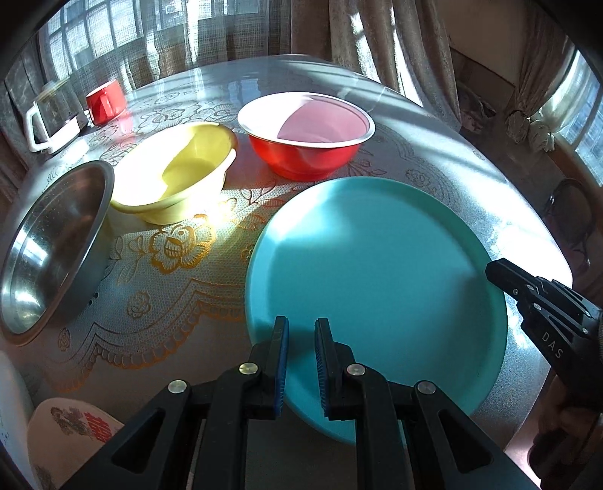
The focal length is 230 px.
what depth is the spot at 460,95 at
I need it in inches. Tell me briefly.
Approximately 43.6 inches.

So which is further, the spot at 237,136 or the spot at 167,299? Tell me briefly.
Probably the spot at 237,136.

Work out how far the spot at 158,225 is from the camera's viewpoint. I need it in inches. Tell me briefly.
The camera is 6.6 inches from the spot at 158,225.

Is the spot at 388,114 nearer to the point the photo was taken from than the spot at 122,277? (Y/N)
N

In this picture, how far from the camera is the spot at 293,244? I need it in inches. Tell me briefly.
I'd say 6.3 inches.

